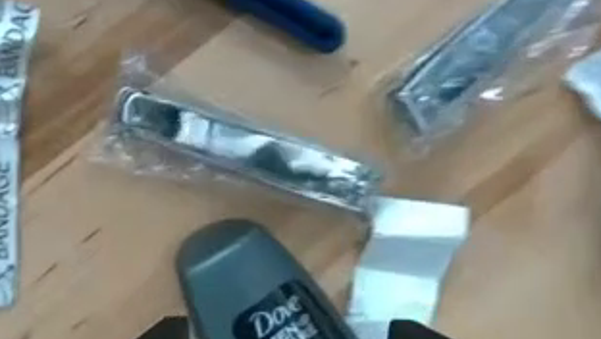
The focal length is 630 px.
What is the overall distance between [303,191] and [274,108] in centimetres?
2.6

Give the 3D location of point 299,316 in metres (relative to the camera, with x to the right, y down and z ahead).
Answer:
(-0.001, 0.041, 0.172)

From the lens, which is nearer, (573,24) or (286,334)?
(286,334)

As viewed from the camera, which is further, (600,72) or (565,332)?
(565,332)

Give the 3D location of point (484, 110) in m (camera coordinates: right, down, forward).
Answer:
(0.057, -0.018, 0.208)

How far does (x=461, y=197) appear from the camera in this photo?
21.1 centimetres

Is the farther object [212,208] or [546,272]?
[546,272]

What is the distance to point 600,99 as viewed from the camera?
0.215 metres

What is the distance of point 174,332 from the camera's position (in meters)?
0.091

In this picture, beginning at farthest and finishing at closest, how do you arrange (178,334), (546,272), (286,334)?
(546,272) → (286,334) → (178,334)

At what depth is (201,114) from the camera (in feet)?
0.576

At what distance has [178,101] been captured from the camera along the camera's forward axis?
0.575 feet

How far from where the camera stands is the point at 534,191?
0.220m

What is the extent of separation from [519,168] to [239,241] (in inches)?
3.93

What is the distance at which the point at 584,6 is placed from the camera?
20.9 cm

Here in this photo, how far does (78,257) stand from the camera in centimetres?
17.4

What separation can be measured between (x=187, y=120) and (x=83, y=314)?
6.5cm

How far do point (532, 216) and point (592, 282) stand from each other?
39mm

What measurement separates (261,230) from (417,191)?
0.180 feet

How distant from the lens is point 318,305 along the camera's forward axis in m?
0.178

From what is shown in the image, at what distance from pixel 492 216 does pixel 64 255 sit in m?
0.139

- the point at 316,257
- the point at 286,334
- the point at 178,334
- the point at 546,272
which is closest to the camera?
the point at 178,334

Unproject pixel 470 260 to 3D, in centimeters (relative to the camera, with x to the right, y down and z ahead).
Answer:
(5.7, 3.1, 21.7)
